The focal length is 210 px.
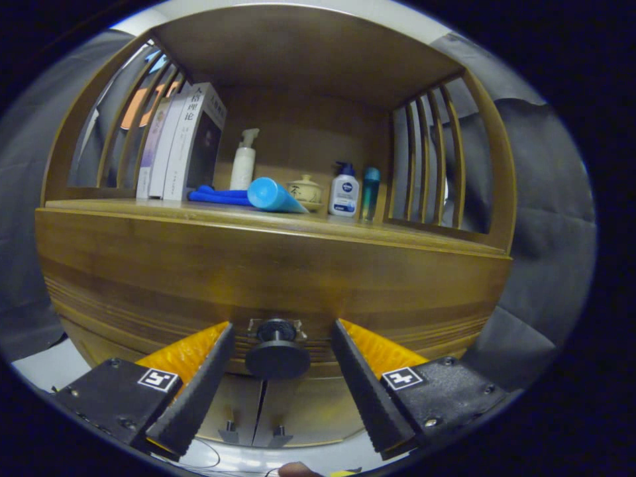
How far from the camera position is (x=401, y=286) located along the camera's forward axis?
15.4cm

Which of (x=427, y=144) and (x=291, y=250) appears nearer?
(x=291, y=250)

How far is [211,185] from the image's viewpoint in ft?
1.380

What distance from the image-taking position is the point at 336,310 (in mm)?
146

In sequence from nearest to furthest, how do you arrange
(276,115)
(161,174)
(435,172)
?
(161,174) → (435,172) → (276,115)

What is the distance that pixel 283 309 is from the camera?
138 millimetres

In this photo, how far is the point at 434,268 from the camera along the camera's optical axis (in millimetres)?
158

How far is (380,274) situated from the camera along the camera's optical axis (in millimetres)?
148

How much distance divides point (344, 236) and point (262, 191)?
0.327 ft

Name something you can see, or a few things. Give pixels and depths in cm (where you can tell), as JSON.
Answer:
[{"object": "teal bottle", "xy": [371, 192], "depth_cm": 49.5}, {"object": "closed drawer", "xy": [277, 281], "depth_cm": 13.4}, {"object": "blue cloth", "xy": [216, 195], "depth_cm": 31.3}, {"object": "counter", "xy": [383, 232]}, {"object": "lidded pot", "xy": [305, 191], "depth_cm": 40.4}, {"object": "pump bottle", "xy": [344, 191], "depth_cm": 45.9}]

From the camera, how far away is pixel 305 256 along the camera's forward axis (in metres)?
0.135

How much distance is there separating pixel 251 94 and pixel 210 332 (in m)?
0.590

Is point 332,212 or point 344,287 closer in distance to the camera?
point 344,287

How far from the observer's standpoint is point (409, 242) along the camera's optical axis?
15.3 cm

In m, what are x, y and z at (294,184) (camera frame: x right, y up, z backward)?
(-0.044, 0.121, -0.404)

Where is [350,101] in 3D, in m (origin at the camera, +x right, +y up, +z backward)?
(0.108, 0.427, -0.462)

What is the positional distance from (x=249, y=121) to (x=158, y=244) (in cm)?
45.7

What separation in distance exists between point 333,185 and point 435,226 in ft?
0.791
